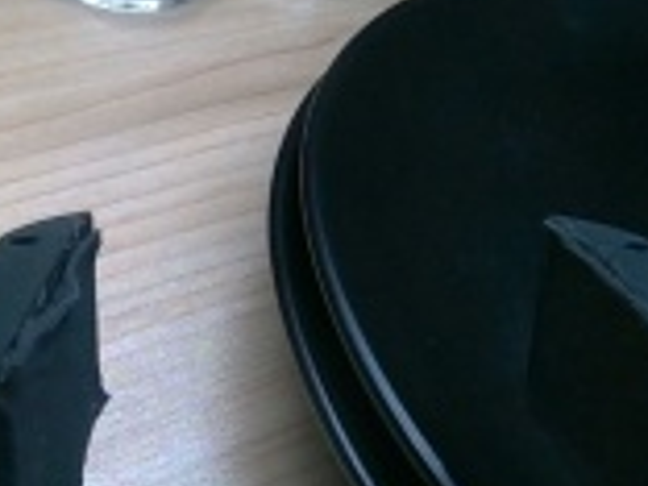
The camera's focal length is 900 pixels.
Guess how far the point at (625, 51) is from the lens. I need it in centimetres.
22.4

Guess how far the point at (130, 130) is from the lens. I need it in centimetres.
20.2

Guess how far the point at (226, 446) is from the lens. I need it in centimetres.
14.6

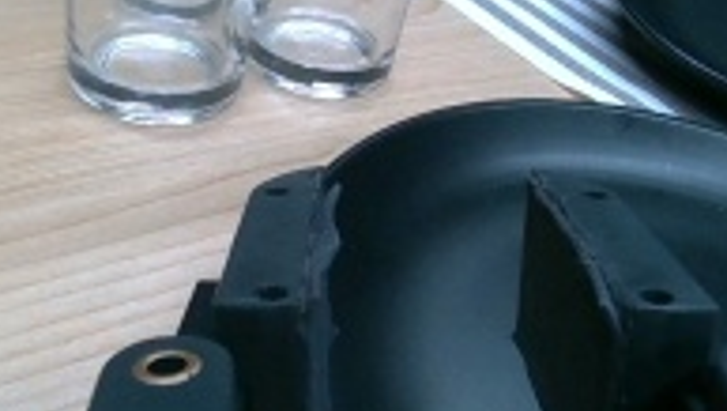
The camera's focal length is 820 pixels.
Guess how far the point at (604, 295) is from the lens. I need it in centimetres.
7.8

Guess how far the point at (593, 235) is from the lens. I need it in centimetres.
8.7

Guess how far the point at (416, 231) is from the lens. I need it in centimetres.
20.2

